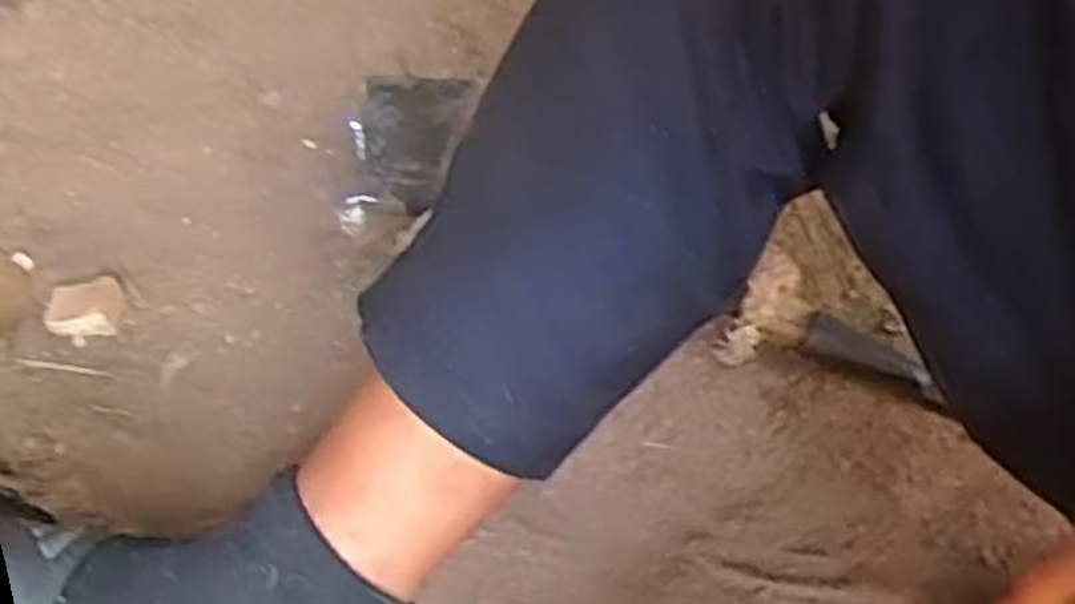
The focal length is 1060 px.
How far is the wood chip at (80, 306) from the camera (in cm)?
65.1
